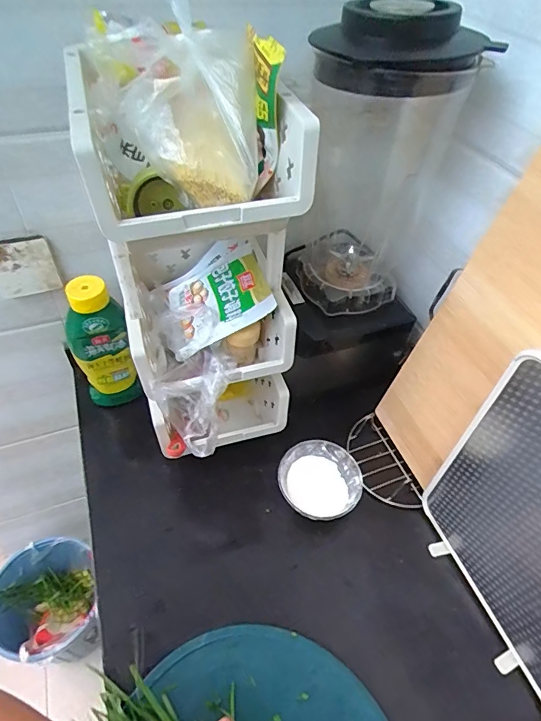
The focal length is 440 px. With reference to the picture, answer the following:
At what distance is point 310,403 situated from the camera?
0.777m

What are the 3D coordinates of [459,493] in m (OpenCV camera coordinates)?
(0.251, 0.177, 0.587)

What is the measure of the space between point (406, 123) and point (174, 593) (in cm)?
76.4

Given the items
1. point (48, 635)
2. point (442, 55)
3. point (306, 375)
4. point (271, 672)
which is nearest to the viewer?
point (442, 55)

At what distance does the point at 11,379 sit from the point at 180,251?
1.341ft

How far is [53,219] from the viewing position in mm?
659

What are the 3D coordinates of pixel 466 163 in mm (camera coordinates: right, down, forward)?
(264, -266, 597)

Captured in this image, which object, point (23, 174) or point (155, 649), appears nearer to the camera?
point (155, 649)

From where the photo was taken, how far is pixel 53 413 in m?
0.911

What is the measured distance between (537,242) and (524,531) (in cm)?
31.8

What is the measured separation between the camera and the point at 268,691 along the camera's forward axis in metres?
0.511

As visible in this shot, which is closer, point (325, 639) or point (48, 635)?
point (325, 639)

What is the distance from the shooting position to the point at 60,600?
108.6 cm

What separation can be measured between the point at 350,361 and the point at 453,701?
1.529ft

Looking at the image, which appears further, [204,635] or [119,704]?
[204,635]

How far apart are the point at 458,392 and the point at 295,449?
250mm

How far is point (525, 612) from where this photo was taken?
51.6cm

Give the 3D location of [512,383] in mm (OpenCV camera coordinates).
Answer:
(246, 24, 449)

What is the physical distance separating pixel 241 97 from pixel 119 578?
23.10 inches

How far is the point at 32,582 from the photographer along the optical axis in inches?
42.42

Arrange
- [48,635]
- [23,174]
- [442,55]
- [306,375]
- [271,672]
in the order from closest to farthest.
[442,55] → [271,672] → [23,174] → [306,375] → [48,635]

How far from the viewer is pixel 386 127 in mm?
682

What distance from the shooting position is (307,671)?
52.8cm
